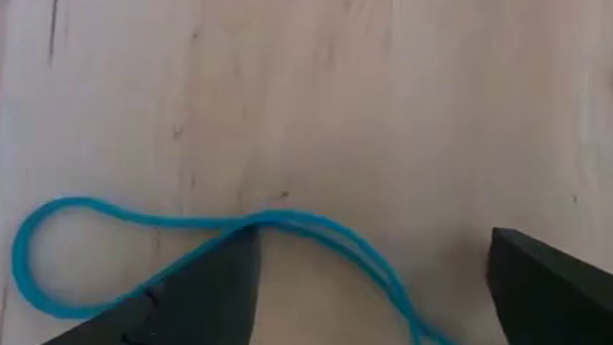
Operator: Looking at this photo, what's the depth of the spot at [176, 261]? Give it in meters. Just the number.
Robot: 0.105
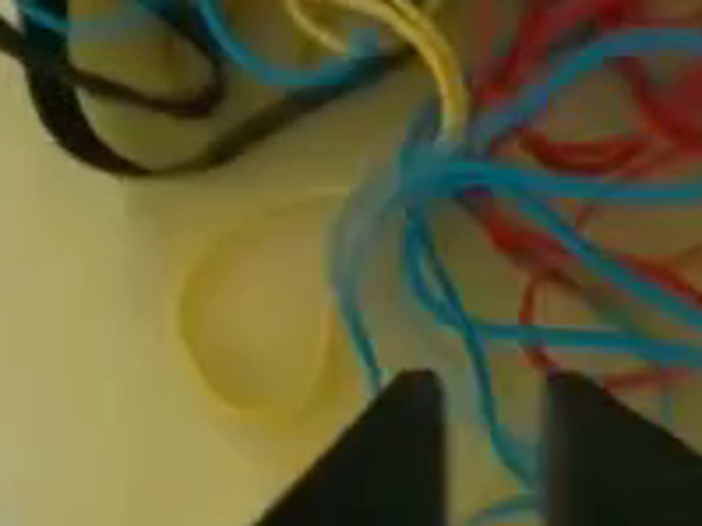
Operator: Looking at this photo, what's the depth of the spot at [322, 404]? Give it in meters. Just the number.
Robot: 0.216
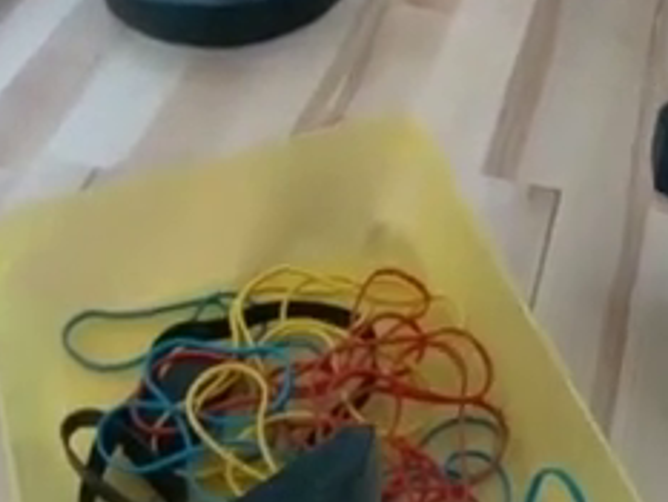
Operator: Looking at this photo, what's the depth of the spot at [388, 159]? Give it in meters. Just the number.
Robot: 0.425
